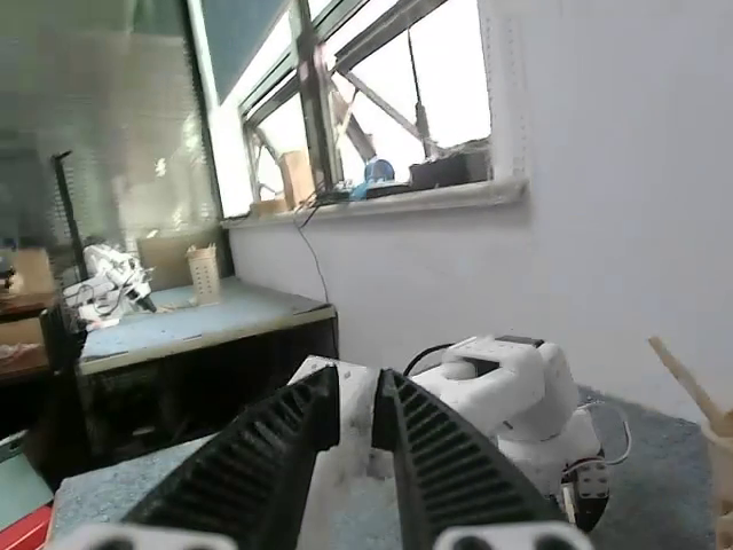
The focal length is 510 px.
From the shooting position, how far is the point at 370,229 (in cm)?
102.6

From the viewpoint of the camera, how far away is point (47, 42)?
1998 mm

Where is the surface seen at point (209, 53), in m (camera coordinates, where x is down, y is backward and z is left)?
(-0.899, -2.097, 0.684)

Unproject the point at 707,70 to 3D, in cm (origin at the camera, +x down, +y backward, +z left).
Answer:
(-17.6, -44.3, -28.3)

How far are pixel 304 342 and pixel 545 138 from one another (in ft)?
3.024

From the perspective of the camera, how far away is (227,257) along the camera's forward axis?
230.1 centimetres

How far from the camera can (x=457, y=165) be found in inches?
30.12

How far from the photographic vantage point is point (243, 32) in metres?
1.706

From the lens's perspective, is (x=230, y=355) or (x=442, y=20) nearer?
(x=442, y=20)

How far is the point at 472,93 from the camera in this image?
0.929 meters

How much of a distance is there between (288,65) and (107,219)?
3.410 ft

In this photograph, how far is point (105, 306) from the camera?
1743mm

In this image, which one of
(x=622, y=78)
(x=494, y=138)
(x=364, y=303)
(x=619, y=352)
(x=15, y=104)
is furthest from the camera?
(x=15, y=104)

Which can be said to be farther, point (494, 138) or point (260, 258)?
point (260, 258)

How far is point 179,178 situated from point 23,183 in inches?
22.33

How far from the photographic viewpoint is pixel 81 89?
2.065 m

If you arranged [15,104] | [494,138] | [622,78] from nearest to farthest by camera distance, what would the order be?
[622,78]
[494,138]
[15,104]

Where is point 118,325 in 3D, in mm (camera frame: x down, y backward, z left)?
(144, -1488, 745)

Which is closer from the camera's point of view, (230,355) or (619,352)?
(619,352)

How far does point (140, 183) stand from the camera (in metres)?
2.176

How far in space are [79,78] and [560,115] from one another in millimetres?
2118

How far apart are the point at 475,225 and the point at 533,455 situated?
45.0 cm

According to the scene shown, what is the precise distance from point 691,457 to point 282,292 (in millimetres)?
1312
